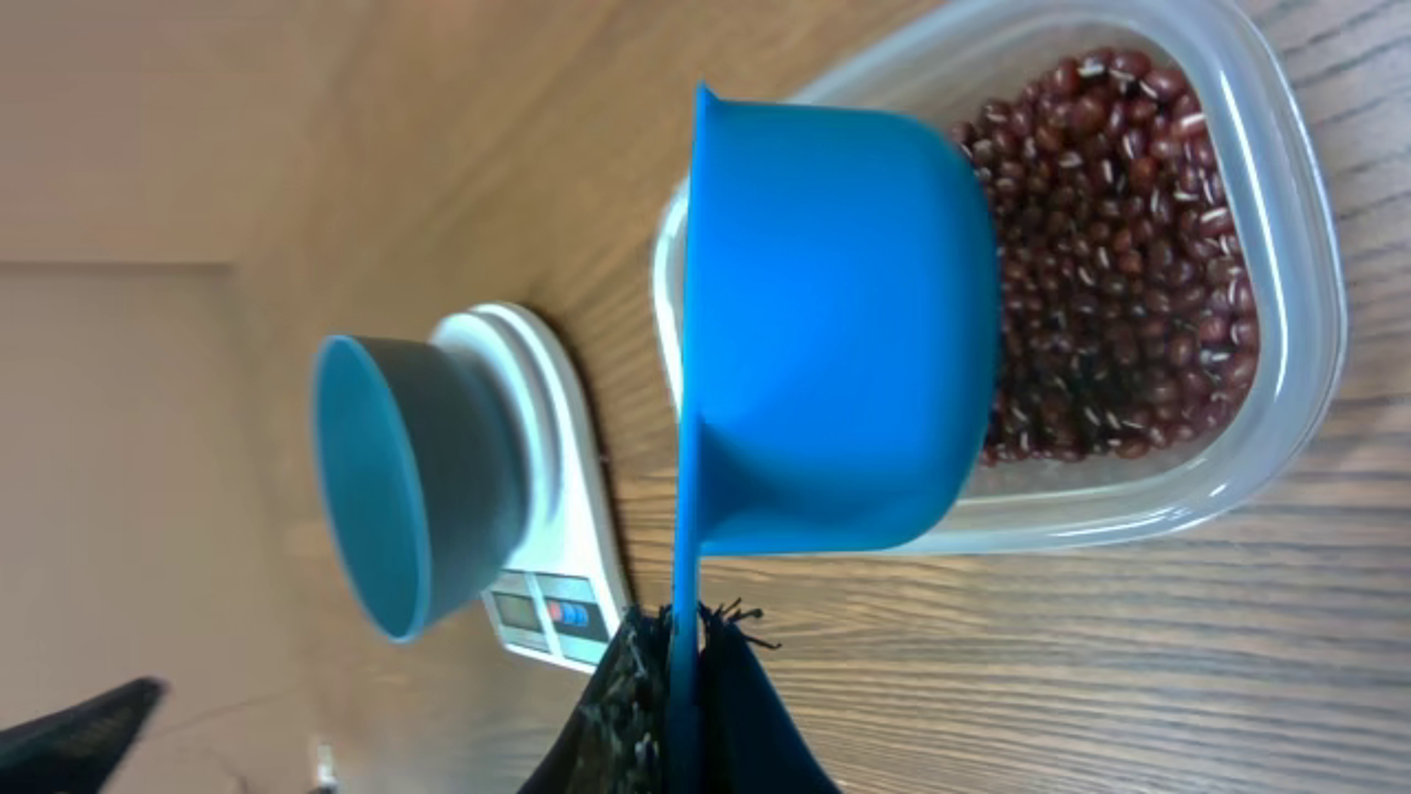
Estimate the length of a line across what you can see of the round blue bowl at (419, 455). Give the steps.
True span: about 13.7 cm
Edge pixels: (380, 340), (460, 604)
Span in the image = sqrt((460 - 380)^2 + (604 - 340)^2) = 276 px
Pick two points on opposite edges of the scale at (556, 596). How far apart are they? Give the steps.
True span: about 21.7 cm
Edge pixels: (492, 304), (571, 666)
Span in the image = sqrt((571 - 492)^2 + (666 - 304)^2) = 371 px
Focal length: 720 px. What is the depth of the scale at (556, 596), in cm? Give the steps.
Distance from the camera = focal length * true span / span in the image = 720 * 21.7 / 371 = 42.1 cm
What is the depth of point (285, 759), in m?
1.015
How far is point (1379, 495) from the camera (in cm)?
16.5
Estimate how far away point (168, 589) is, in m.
0.950
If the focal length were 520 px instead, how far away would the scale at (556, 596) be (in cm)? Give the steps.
Distance from the camera = focal length * true span / span in the image = 520 * 21.7 / 371 = 30.4 cm
